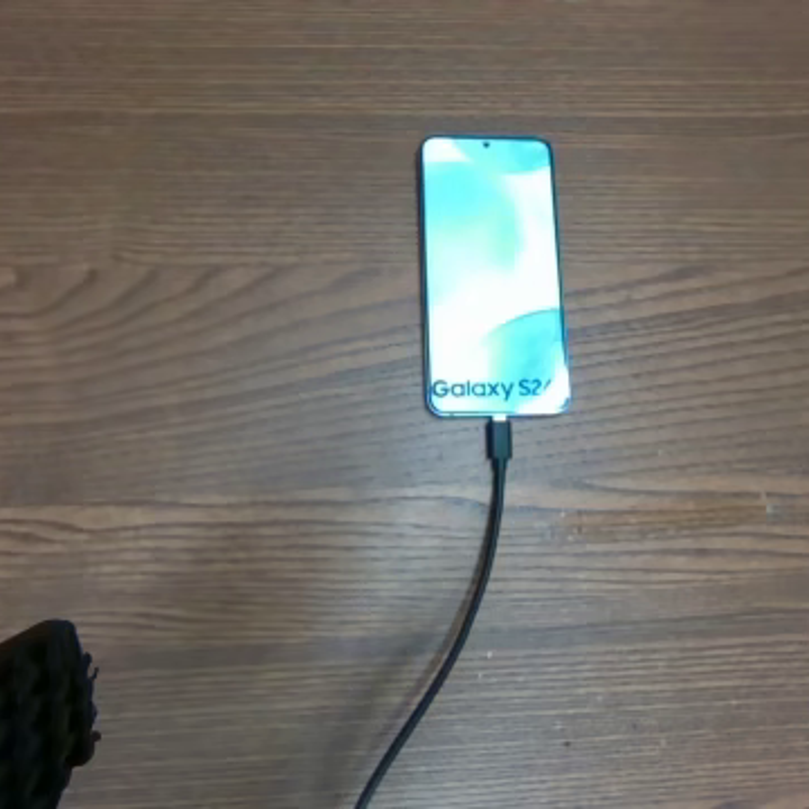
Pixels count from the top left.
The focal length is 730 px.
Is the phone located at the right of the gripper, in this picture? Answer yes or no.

yes

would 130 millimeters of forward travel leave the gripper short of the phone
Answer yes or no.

yes

